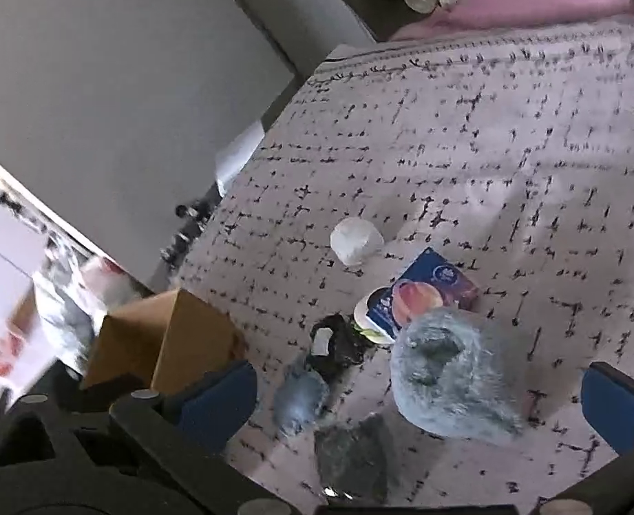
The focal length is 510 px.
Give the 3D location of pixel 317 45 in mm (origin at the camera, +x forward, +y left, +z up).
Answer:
(1603, 19, 696)

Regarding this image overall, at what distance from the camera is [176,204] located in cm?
162.8

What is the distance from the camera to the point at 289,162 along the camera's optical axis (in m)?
0.657

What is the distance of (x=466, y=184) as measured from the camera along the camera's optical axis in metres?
0.450

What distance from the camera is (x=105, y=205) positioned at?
147.3 cm

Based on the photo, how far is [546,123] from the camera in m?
0.424

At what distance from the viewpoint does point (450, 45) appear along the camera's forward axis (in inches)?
22.79

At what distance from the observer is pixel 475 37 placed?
1.840 feet

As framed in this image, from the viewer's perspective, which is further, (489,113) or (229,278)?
(229,278)

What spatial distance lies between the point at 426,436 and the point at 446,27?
55.7 centimetres

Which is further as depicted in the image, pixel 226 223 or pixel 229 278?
pixel 226 223

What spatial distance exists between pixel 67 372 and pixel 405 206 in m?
1.277

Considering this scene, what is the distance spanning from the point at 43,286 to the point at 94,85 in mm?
713

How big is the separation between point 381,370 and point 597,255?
0.184m

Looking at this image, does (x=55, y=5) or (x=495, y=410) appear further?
(x=55, y=5)

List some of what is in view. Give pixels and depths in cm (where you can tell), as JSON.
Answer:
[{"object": "white tag", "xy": [323, 341], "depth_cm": 43.2}, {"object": "white roll", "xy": [356, 242], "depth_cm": 46.8}, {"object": "open cardboard box", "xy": [162, 345]}, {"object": "blue printed carton", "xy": [430, 293], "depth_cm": 36.5}, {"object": "small grey-blue ball", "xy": [303, 396], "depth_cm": 41.7}, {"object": "dark grey crumpled cloth", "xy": [354, 452], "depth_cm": 33.4}]

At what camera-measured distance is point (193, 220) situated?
1.596 m

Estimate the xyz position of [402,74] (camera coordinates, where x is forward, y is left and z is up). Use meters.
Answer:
(0.602, -0.100, 0.226)
